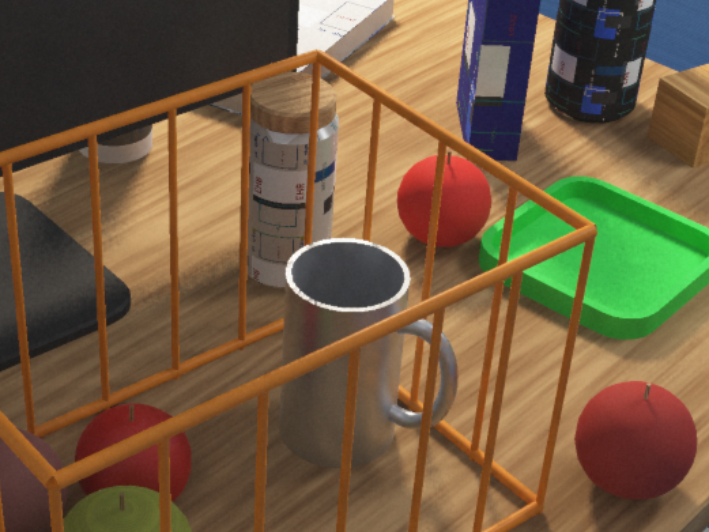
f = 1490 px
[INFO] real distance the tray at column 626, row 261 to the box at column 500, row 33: 190 mm
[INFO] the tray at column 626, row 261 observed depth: 1040 mm
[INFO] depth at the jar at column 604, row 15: 1141 mm
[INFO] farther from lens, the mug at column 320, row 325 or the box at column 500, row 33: the box
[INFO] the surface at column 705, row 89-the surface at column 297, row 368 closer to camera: the surface at column 297, row 368
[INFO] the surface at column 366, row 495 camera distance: 840 mm
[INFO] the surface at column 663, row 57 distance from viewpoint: 2519 mm
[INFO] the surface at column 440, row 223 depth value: 1011 mm
